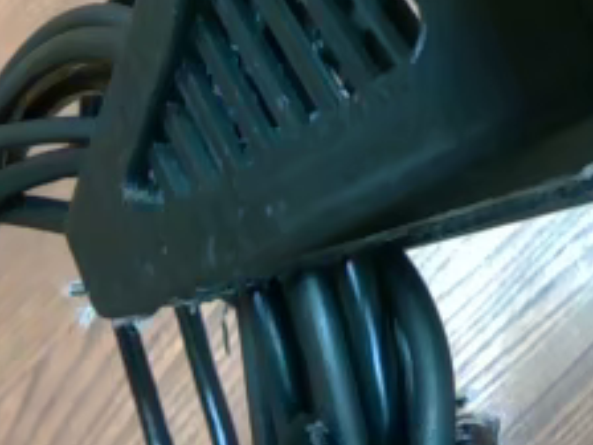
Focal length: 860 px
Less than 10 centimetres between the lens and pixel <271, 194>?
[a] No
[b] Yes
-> [b]
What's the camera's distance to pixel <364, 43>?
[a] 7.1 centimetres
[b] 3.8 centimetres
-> [a]
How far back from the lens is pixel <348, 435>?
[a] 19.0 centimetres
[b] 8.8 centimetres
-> [b]
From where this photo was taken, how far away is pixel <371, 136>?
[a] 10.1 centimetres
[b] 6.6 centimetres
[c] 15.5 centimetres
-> [b]
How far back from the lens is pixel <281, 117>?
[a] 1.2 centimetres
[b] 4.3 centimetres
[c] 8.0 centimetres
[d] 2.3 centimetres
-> [c]
